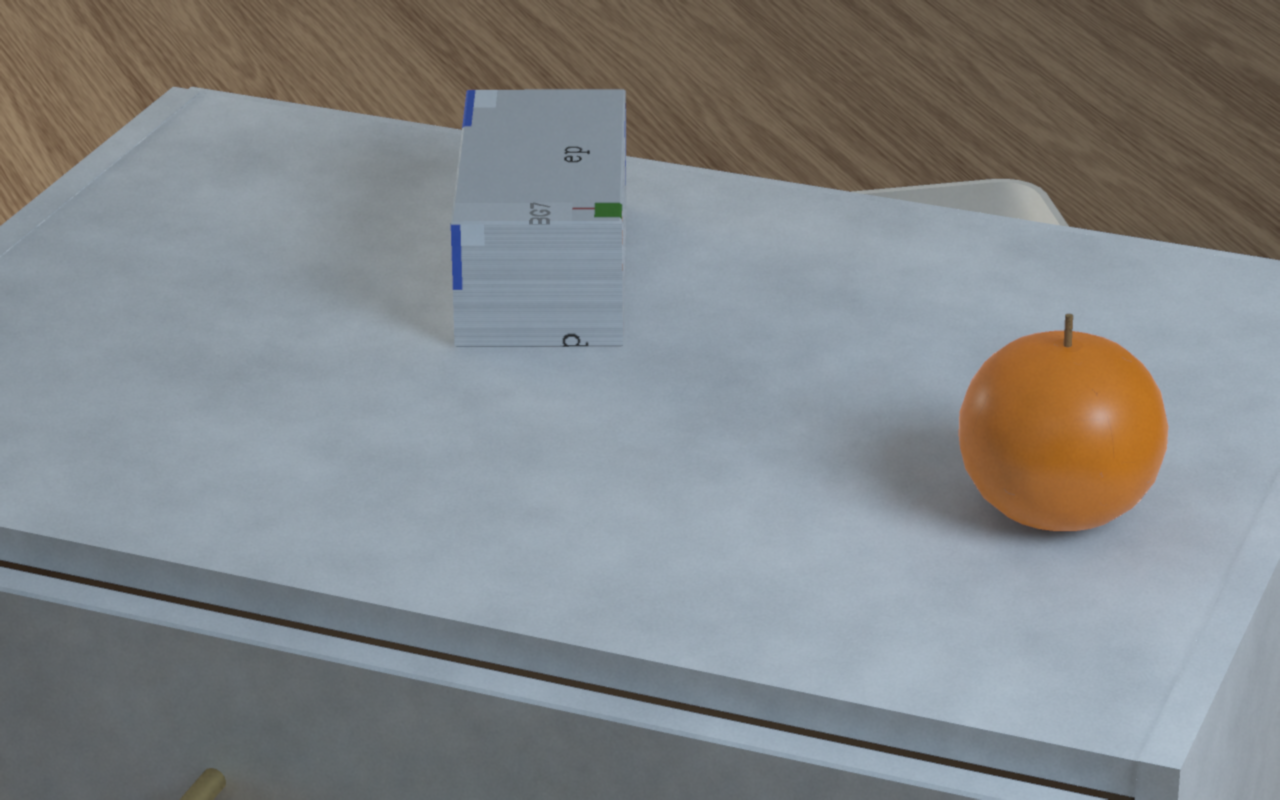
Across, is the box at (x=540, y=219) bigger than 0.12 metres? Answer: no
What is the depth value of the box at (x=540, y=219)? Answer in metres. Round it. Answer: 1.2 metres
